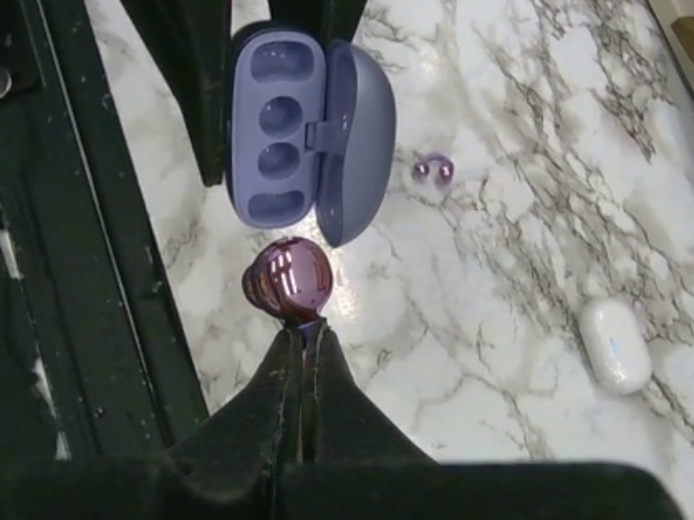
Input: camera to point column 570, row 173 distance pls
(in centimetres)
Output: The camera is 50.0 cm from point column 570, row 173.
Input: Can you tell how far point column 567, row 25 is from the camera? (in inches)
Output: Point column 567, row 25 sits about 20.9 in away.
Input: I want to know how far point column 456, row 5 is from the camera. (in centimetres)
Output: Looks like 52.5 cm.
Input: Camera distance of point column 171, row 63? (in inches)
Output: Approximately 8.0 in.
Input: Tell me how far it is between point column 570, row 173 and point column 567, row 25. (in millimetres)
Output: About 130 mm, straight-line.
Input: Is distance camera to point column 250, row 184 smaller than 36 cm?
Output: Yes.
